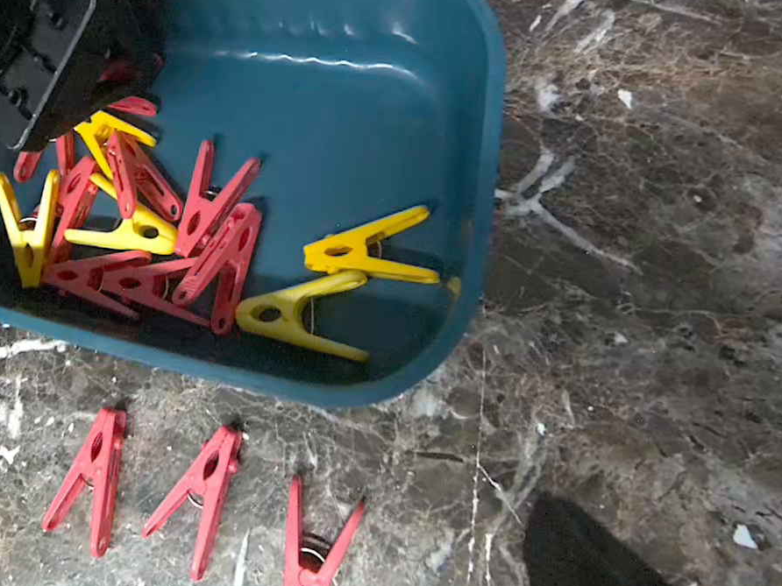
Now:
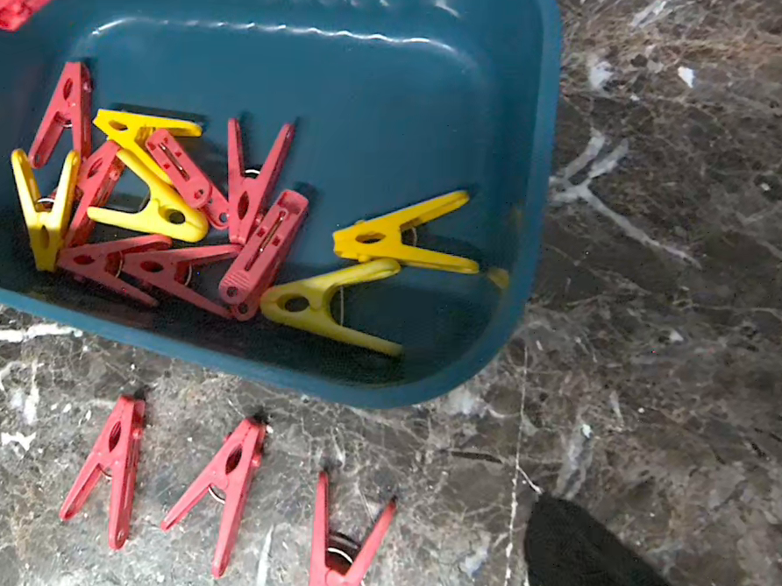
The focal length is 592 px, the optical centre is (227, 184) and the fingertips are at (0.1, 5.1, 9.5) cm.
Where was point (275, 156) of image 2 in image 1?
[244, 173]
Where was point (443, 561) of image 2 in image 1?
[410, 558]
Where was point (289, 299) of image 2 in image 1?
[263, 309]
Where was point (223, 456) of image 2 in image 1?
[201, 463]
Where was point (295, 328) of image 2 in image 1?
[269, 337]
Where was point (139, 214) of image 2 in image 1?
[114, 232]
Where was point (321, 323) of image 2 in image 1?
[293, 333]
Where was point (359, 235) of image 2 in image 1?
[328, 248]
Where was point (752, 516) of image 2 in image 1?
[692, 504]
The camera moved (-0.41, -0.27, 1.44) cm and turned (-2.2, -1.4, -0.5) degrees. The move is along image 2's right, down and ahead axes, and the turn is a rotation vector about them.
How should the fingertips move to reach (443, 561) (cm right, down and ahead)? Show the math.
In image 1: (410, 558)
Lens distortion: small
With the camera's turn undone = (410, 558) rotated by (2.2, 1.4, 0.5) degrees = (418, 531)
Disparity in y = 531 - 561 = -30 px
Pixels from centre = 531 - 184 = 347 px
Depth = (focal length * move down - pixels from centre * move ahead) / disparity = (592 * (-0.27) - 347 * 1.44) / (-30) = (-159.84 - 499.68) / (-30) = -659.52 / (-30) = 22.0 cm
Right of the camera ≈ 8.0 cm
Down from the camera ≈ 13.1 cm
From the fingertips = (right, down, depth) - fingertips = (8.0, 13.1, 22.0) - (0.1, 5.1, 9.5) = (7.9, 8.0, 12.5) cm
If I closed now, would that point be between the fingertips? no
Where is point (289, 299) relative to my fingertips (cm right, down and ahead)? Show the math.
In image 1: (263, 309)
Lens distortion: small
With the camera's turn undone = (263, 309) rotated by (2.2, 1.4, 0.5) degrees = (276, 286)
Disparity in x = 276 - 289 = -13 px
Pixels from centre = 276 - 227 = 49 px
Depth = (focal length * move right - pixels from centre * move ahead) / disparity = (592 * (-0.41) - 49 * 1.44) / (-13) = (-242.72 - 70.56) / (-13) = -313.28 / (-13) = 24.1 cm
Right of the camera ≈ 2.6 cm
Down from the camera ≈ 4.4 cm
From the fingertips = (right, down, depth) - fingertips = (2.6, 4.4, 24.1) - (0.1, 5.1, 9.5) = (2.5, -0.7, 14.6) cm
If I closed now, would that point be between the fingertips? no
